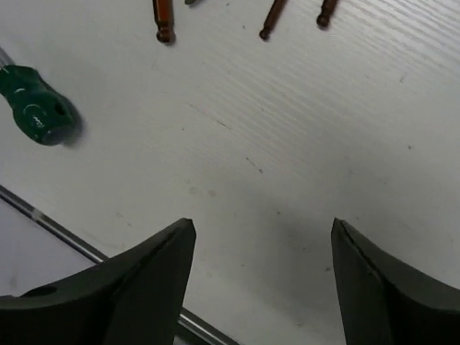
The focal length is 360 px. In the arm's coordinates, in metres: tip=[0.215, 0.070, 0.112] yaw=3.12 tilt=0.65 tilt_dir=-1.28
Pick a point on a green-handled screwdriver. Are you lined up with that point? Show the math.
Green-handled screwdriver: pixel (42, 113)
Going straight down, the gripper lands at: (302, 172)
Gap right in the image ≈ -0.178 m
Gap up in the image ≈ 0.037 m
Image right, in the arm's axes = (cos(yaw), sin(yaw)) = (cos(3.12), sin(3.12)) = (-1.000, 0.022)
Image up, in the arm's axes = (-sin(yaw), cos(yaw)) = (-0.022, -1.000)
Move = gap right × image right + gap up × image up = -0.178 × (-1.000, 0.022) + 0.037 × (-0.022, -1.000) = (0.177, -0.041) m
Goal = tip + move = (0.215, 0.070) + (0.177, -0.041) = (0.392, 0.029) m
Length of the move = √(0.177² + (-0.041)²) = 0.182 m
Lined up (within 0.02 m)? 0.182 ≥ 0.02, so no
